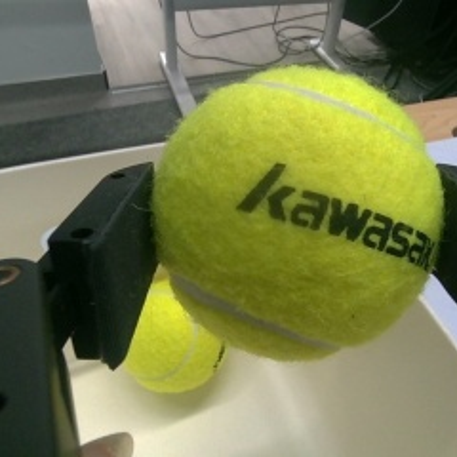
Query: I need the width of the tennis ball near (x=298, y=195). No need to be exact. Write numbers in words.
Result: Fifty-three millimetres.
